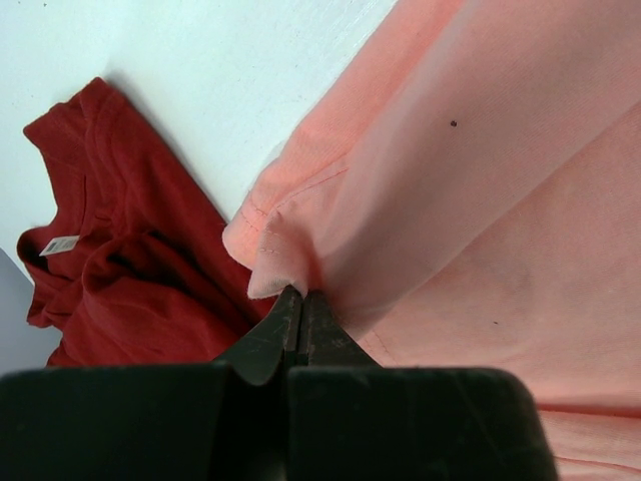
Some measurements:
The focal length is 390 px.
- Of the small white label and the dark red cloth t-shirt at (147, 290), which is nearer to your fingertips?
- The dark red cloth t-shirt.
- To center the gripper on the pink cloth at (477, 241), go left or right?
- Right.
